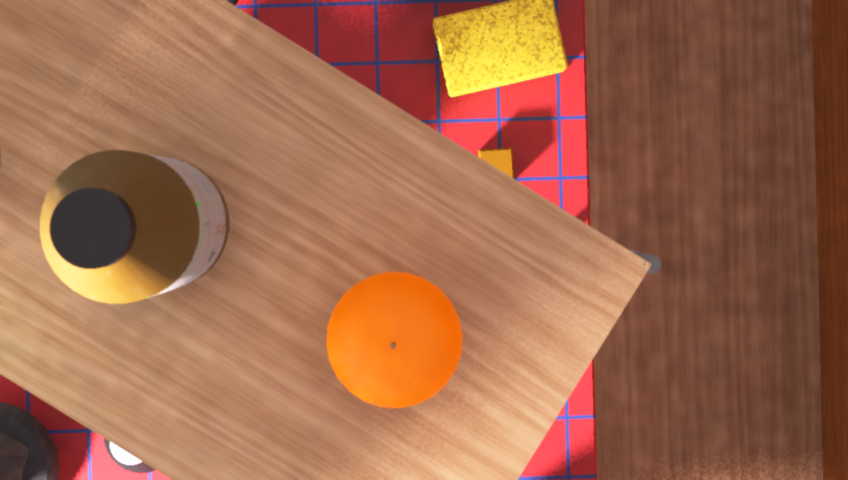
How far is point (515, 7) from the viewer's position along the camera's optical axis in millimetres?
1410

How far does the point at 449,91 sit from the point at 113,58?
595 mm

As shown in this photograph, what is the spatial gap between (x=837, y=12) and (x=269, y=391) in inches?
55.59

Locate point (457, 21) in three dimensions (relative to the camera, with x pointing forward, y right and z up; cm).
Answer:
(141.0, 2.6, 17.3)

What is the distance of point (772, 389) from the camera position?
7.360 feet

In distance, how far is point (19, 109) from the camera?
2.768 feet

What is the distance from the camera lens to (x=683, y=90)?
2236 mm

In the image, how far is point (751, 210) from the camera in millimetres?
2239

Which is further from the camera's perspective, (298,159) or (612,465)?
(612,465)

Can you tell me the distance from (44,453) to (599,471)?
38.82 inches

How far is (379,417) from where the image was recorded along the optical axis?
0.846 metres

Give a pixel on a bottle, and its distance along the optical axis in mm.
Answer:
(132, 225), 661 mm

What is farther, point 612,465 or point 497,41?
point 612,465

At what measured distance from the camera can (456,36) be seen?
1.410 m

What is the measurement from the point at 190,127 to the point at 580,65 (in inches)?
25.73

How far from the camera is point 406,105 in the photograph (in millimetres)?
1447

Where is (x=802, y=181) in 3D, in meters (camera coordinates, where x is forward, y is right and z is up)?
(2.238, 0.475, 0.073)

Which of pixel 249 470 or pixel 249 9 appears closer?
pixel 249 470
